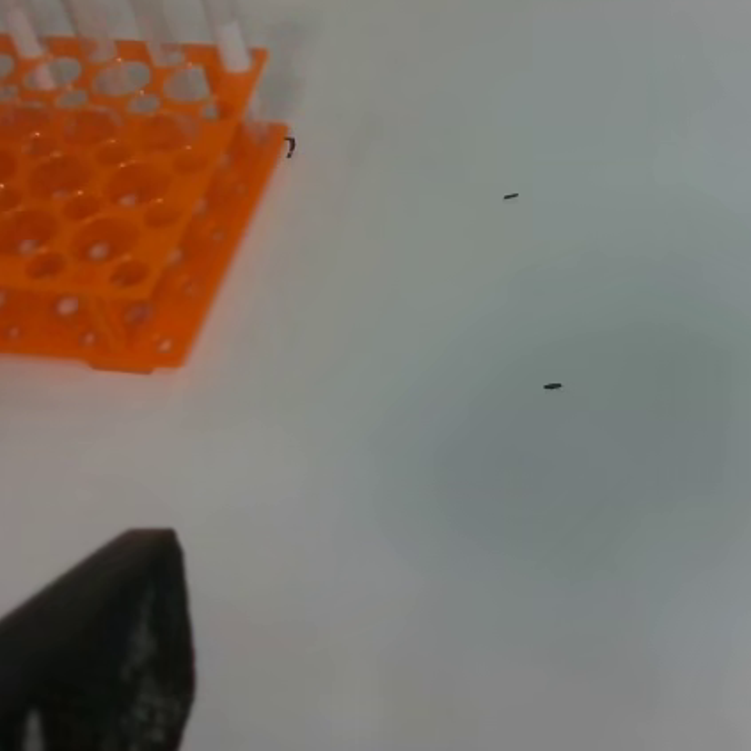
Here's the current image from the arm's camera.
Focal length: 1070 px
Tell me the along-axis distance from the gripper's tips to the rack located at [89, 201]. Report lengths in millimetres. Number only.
360
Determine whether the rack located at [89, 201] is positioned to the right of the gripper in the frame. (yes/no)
No
